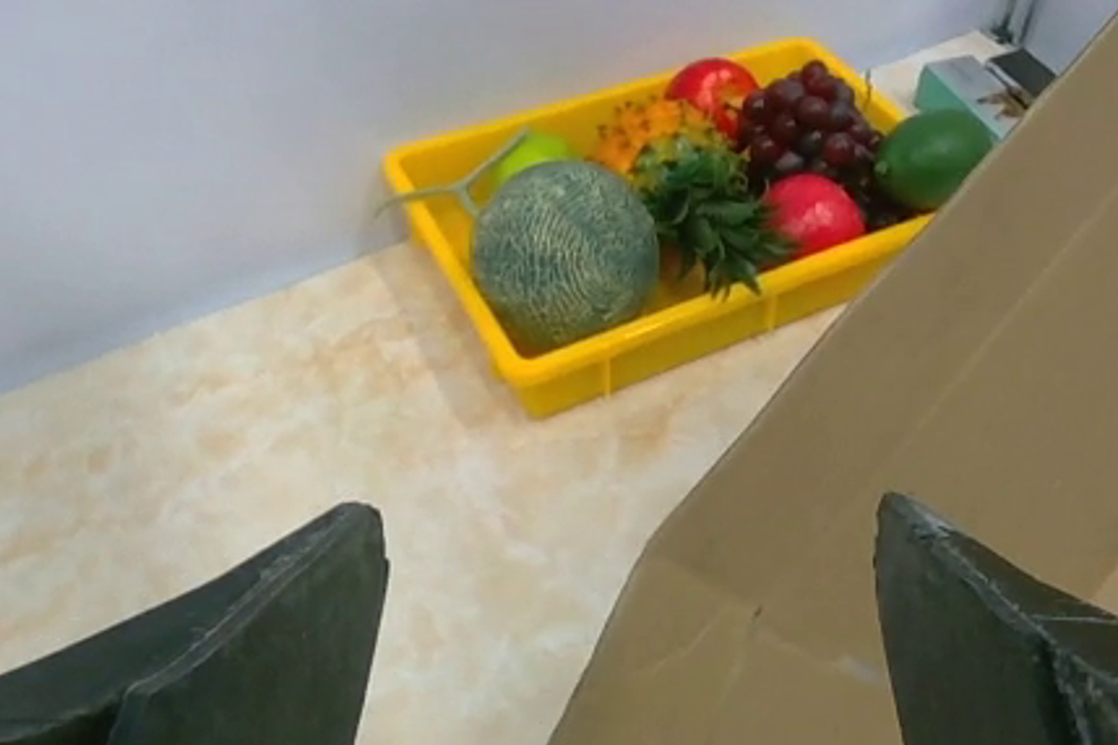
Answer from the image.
If someone dragged the melon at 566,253 to the cardboard at 1030,358, would that drag bring the object closer to the camera or farther from it? closer
Which direction must the cardboard at 1030,358 be moved, horizontally, to be centred in the photograph? left
Does the melon measure narrower than 0.06 m? (Y/N) N
Compared with the cardboard at 1030,358, is the melon on the right or the left in the picture? left
Relative to the cardboard at 1030,358, is the box at 689,324 on the left or the right in the image? left
